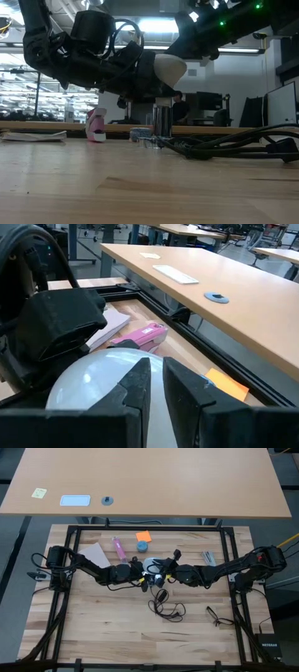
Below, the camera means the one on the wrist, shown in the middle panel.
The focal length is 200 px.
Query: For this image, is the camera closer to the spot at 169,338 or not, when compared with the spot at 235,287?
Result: Yes
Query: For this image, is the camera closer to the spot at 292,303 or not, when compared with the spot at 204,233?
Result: Yes
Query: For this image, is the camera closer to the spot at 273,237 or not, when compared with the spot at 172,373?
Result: No
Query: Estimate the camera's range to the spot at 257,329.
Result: 47.8 cm
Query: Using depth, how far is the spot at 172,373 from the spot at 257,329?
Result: 45.7 cm
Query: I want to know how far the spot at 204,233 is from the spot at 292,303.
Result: 167.5 cm
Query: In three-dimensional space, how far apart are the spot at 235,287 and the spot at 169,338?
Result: 37.1 cm
